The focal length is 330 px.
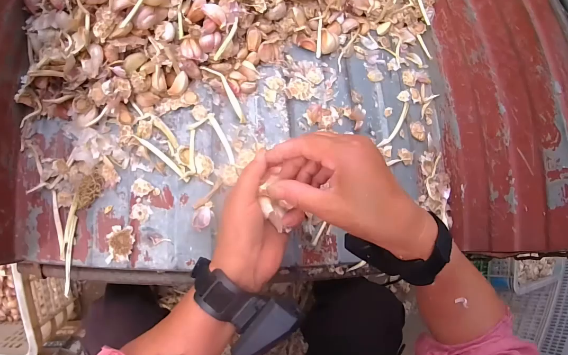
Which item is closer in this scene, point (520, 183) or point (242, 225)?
point (242, 225)

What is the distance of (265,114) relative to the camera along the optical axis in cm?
39.5

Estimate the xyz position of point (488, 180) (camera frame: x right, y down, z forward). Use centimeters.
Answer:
(27.8, 0.4, 37.8)

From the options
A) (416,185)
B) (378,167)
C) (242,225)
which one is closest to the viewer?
(378,167)

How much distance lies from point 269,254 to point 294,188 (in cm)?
6.8

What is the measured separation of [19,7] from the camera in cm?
24.2

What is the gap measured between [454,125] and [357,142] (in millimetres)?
297

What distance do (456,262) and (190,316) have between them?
238mm

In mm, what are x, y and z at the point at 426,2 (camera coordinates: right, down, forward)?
(252, -292, 456)

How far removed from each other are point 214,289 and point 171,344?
65 millimetres

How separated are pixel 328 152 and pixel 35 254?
12.94 inches

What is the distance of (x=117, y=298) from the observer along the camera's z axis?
31.8 cm

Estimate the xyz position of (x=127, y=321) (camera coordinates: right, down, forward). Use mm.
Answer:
(-164, 157, 297)

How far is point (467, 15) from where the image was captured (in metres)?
0.389

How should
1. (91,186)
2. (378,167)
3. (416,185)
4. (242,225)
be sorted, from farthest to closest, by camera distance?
(416,185) → (91,186) → (242,225) → (378,167)

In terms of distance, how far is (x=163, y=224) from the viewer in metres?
0.330

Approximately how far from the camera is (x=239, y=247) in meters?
0.261

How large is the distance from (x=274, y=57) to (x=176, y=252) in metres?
0.271

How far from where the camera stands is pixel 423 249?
0.763 feet

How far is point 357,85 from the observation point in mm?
453

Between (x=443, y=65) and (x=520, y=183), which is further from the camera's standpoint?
(x=443, y=65)

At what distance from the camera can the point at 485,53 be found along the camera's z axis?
14.57 inches
